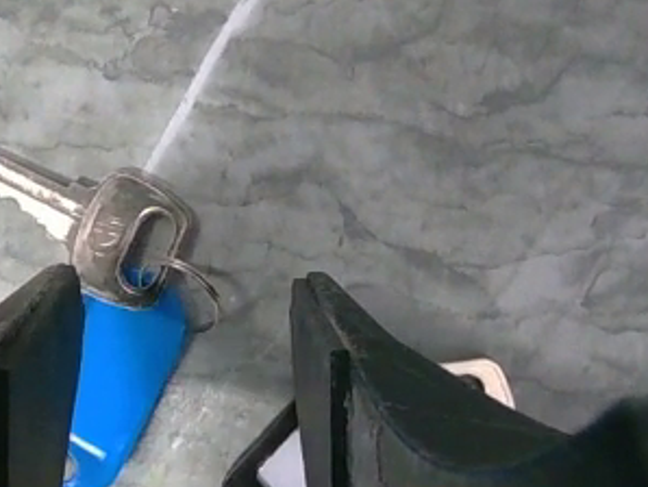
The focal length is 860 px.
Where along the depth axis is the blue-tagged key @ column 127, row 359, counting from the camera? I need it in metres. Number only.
0.162
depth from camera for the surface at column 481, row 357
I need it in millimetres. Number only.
158
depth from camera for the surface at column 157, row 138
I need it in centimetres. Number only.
15.6
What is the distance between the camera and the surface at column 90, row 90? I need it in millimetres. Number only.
156
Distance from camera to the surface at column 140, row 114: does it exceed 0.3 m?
Nope.
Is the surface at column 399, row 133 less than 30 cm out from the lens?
Yep.
